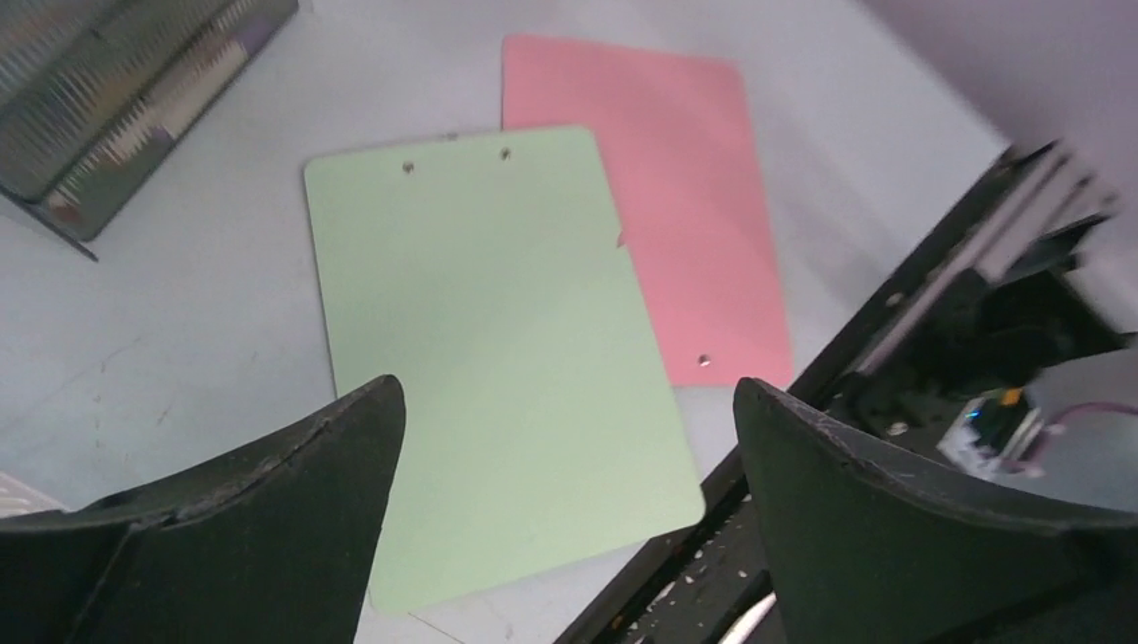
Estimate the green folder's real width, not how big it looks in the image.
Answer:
21.8 centimeters
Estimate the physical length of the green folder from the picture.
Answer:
31.2 centimeters
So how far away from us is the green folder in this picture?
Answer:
40.5 centimeters
